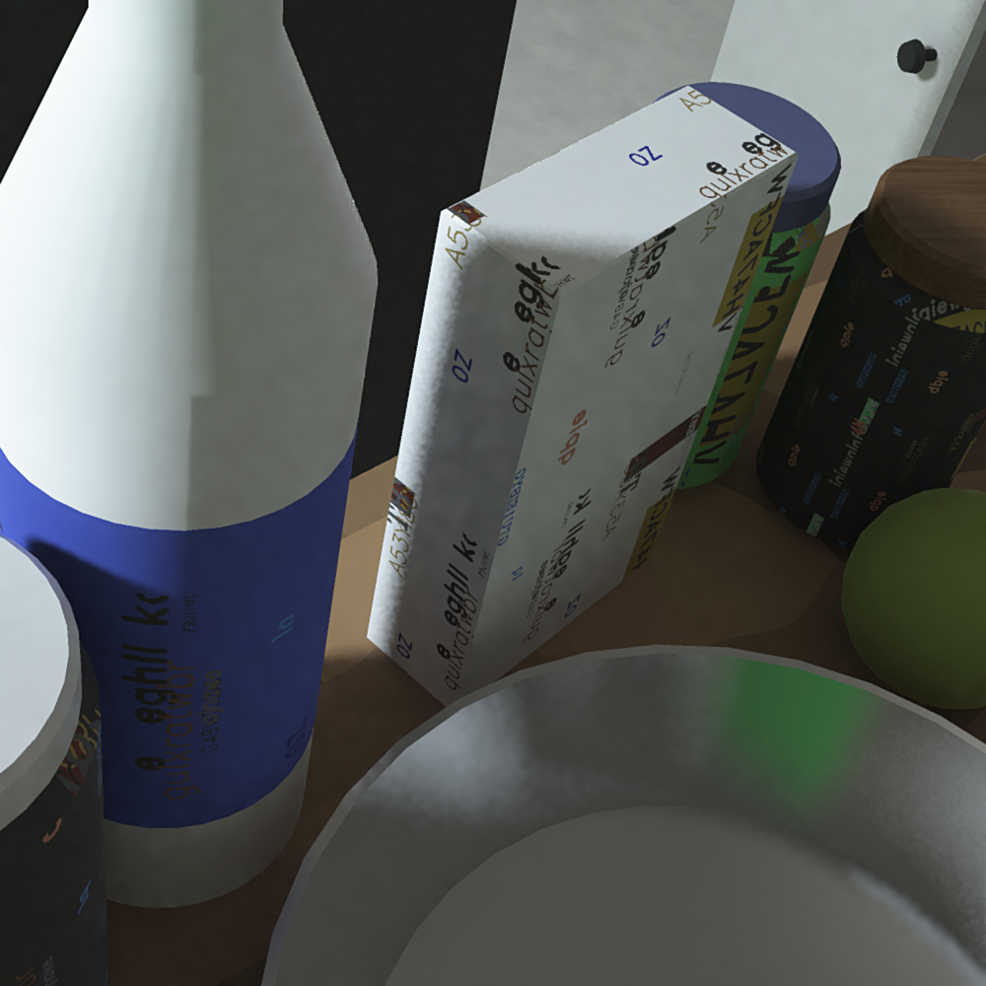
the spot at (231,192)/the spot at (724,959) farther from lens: spot at (724,959)
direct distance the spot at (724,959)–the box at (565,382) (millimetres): 165
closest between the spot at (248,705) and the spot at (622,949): spot at (248,705)
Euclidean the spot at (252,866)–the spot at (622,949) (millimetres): 101
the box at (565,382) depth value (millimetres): 376
